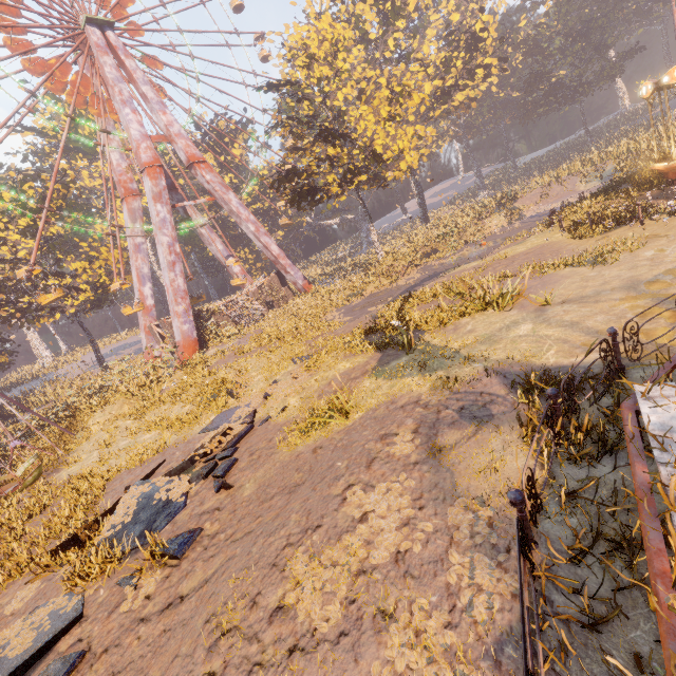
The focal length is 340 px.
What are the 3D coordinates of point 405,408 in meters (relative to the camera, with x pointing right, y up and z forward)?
(1.51, -1.58, 7.62)

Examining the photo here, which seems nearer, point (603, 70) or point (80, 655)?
point (80, 655)

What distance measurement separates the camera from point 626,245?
1124cm

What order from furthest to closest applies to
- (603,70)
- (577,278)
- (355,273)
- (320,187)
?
(603,70) → (355,273) → (320,187) → (577,278)

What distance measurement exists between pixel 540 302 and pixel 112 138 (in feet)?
122

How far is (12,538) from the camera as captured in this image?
9.48 m

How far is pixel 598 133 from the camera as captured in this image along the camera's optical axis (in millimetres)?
54344

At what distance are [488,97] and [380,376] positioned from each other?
7480 cm

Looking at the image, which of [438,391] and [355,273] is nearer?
[438,391]

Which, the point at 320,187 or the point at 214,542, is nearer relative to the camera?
the point at 214,542

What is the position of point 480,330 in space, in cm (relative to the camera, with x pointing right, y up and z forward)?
(421, 23, 1002)

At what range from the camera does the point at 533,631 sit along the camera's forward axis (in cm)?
304

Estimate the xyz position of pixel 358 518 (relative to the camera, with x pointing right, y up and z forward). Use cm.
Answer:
(31, -270, 506)

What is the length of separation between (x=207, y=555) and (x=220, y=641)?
2180mm

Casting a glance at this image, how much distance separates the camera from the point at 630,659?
2656mm

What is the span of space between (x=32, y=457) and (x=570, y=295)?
832 inches

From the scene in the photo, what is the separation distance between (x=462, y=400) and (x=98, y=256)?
3886 centimetres

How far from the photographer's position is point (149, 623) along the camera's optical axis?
5.23 metres

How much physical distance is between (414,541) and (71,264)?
3718 cm

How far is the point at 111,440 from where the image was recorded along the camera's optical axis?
1582 centimetres

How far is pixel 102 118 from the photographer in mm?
27438

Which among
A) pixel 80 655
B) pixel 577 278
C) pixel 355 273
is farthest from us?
pixel 355 273

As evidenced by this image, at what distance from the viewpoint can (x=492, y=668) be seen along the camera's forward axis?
2.92 m
